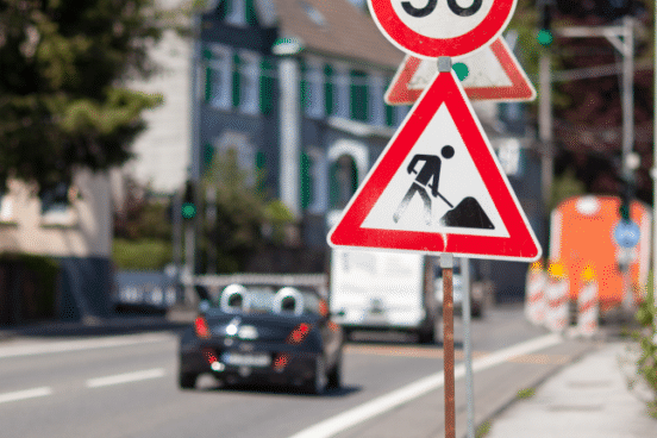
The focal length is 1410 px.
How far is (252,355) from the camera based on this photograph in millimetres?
16264

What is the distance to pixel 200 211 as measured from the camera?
4216cm

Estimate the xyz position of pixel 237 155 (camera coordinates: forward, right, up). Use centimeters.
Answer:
(4591, -295, 206)

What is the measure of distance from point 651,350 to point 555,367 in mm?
9519

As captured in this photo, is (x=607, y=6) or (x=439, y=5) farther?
(x=607, y=6)

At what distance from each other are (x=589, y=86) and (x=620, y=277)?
19312 mm

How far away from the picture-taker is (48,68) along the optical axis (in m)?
31.9

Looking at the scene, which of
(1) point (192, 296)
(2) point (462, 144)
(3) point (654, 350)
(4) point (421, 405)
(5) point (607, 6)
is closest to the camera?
(2) point (462, 144)

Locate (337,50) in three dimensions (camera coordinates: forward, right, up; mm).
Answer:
(54694, 339, 6469)

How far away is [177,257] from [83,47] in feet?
32.3

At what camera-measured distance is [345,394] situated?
680 inches

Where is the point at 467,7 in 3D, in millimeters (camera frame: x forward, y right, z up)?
(5616, 545, 831)

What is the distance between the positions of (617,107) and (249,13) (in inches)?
571

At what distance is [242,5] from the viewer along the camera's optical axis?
164ft

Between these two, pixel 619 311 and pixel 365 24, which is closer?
pixel 619 311

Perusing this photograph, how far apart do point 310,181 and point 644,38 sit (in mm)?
13054

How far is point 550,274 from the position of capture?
35775 mm

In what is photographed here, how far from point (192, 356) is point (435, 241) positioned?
11015 millimetres

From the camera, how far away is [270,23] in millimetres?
51261

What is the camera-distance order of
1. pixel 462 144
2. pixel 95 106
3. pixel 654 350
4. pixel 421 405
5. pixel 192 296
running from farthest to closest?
pixel 192 296 > pixel 95 106 > pixel 421 405 > pixel 654 350 > pixel 462 144

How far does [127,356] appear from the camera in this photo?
2242 cm

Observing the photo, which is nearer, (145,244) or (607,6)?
(145,244)

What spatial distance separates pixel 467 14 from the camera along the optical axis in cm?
561
